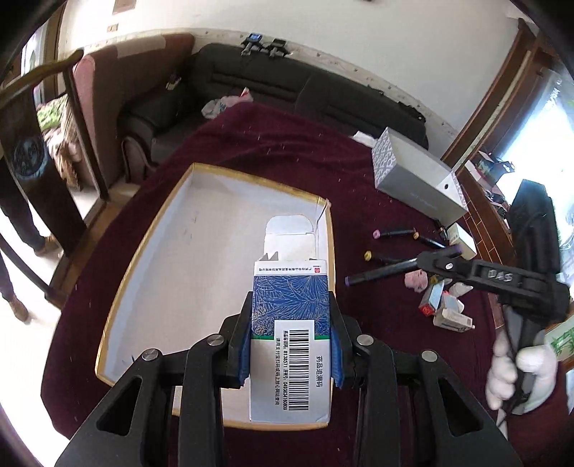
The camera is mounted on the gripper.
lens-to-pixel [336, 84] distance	108 centimetres
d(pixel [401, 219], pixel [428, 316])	23 centimetres
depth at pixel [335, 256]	33 centimetres
